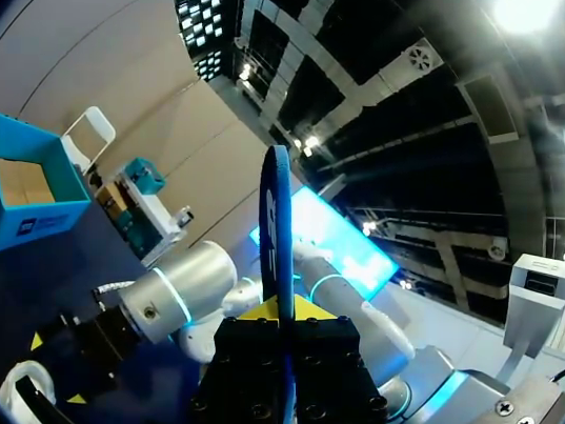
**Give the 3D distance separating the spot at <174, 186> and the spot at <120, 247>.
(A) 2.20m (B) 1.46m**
(B) 1.46m

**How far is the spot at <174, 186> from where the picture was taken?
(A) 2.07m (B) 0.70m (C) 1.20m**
(A) 2.07m

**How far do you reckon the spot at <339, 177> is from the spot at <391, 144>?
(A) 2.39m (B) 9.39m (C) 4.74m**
(A) 2.39m

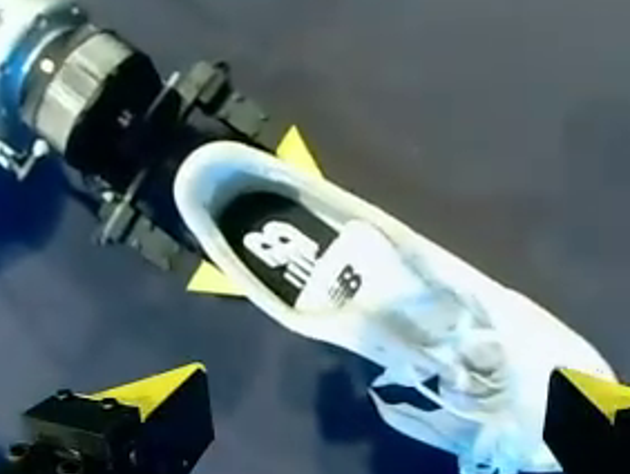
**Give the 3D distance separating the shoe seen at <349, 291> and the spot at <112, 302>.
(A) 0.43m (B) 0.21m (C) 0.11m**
(B) 0.21m

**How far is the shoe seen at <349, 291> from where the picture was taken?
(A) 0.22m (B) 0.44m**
(A) 0.22m

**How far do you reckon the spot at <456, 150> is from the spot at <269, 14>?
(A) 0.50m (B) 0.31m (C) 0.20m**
(C) 0.20m

